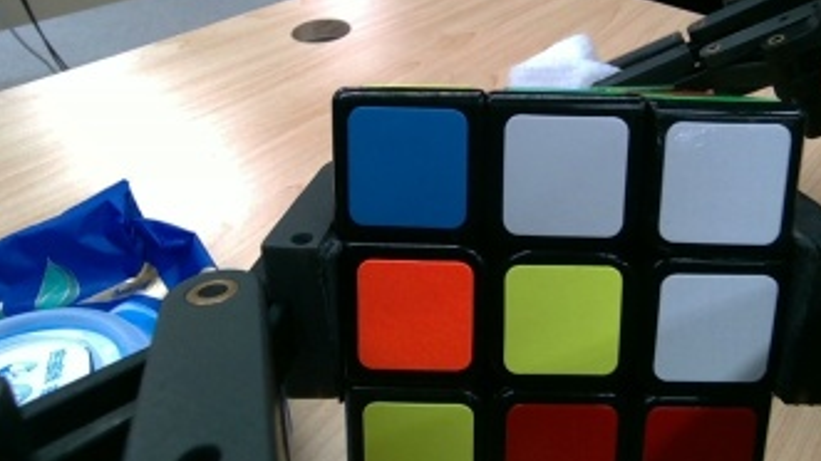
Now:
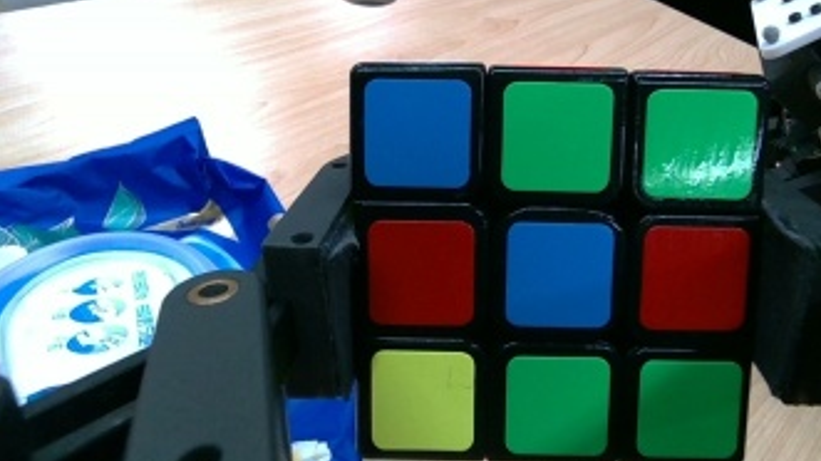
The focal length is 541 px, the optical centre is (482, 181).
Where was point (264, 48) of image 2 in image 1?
[214, 100]
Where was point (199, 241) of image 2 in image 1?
[132, 308]
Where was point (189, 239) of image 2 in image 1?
[121, 307]
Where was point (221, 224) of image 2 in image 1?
[156, 286]
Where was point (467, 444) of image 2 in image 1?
out of view
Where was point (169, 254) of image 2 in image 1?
[94, 327]
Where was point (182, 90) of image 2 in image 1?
[130, 154]
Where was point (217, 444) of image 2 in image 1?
on the gripper
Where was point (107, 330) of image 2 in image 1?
hidden
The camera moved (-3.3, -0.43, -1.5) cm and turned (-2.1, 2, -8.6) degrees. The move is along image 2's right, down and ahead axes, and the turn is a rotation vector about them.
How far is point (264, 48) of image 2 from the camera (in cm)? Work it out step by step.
Match in image 1: (214, 100)
Lens distortion: small
Without the rotation = (214, 100) rotated by (2.1, -2, 8.6) degrees = (205, 36)
Parallax in x = 205 − 264 = -59 px
Pixels from centre = 205 − 482 = -277 px
Depth = (focal length × move right − pixels from centre × move ahead) ÷ parallax = (541 × (-3.3) − (-277) × (-1.5)) ÷ (-59) = (-1785.3 − 415.5) ÷ (-59) = -2200.8 ÷ (-59) = 37.3 cm
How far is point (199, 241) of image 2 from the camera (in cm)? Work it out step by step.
Match in image 1: (132, 308)
Lens distortion: small
Without the rotation = (132, 308) rotated by (2.1, -2, 8.6) degrees = (93, 234)
Parallax in x = 93 − 199 = -106 px
Pixels from centre = 93 − 482 = -389 px
Depth = (focal length × move right − pixels from centre × move ahead) ÷ parallax = (541 × (-3.3) − (-389) × (-1.5)) ÷ (-106) = (-1785.3 − 583.5) ÷ (-106) = -2368.8 ÷ (-106) = 22.3 cm
